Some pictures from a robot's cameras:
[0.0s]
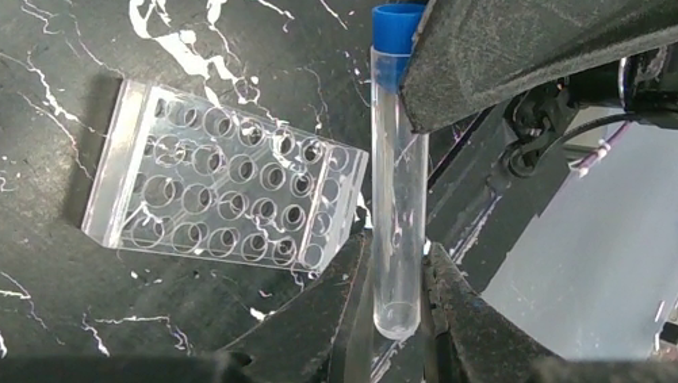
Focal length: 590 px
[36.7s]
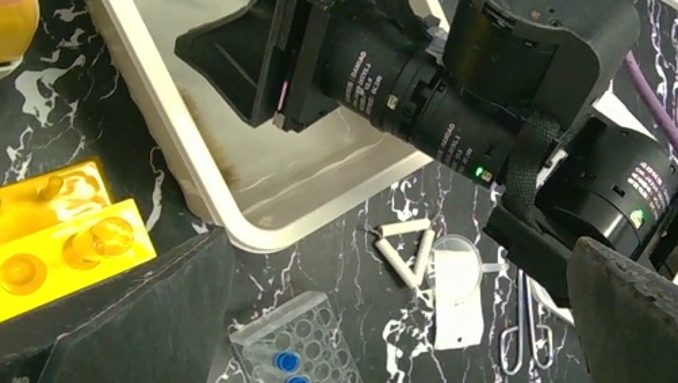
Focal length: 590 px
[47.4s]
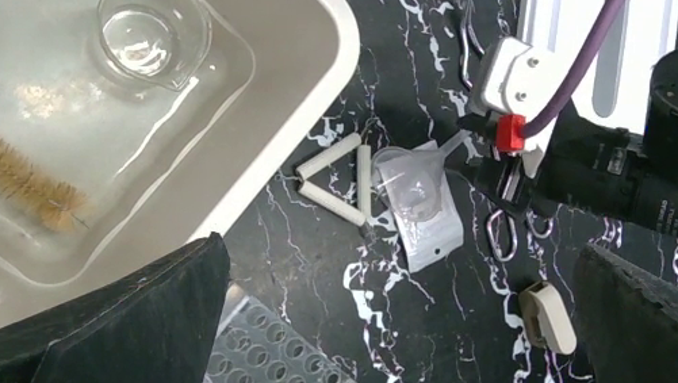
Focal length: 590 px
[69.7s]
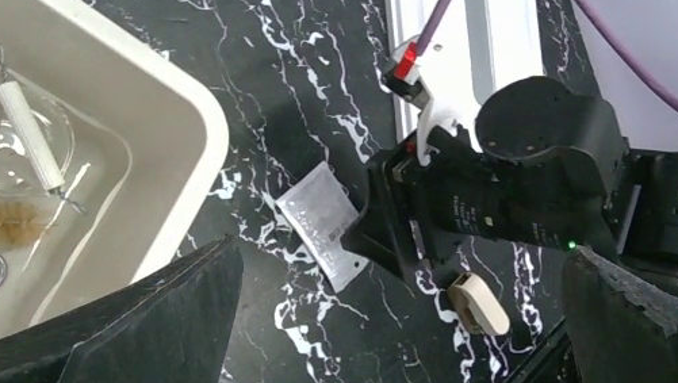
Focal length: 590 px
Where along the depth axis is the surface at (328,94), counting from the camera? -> 0.507 metres
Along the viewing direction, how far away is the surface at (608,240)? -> 0.312 metres
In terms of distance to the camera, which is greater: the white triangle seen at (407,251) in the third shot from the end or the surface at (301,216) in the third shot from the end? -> The white triangle seen at (407,251) in the third shot from the end
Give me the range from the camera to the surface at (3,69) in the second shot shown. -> 0.337 metres
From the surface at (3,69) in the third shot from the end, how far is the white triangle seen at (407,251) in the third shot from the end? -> 0.356 metres
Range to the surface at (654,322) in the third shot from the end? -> 0.093 metres
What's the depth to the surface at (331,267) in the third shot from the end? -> 0.520 metres
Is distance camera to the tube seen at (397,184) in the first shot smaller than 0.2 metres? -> Yes
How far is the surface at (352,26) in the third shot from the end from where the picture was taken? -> 0.286 metres
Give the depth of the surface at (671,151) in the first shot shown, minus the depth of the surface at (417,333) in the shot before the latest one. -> 0.210 metres
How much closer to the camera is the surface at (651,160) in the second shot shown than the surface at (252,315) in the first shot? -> 0.103 metres
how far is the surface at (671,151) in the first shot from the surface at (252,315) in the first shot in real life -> 0.598 metres
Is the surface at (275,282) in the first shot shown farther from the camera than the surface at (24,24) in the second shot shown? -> Yes
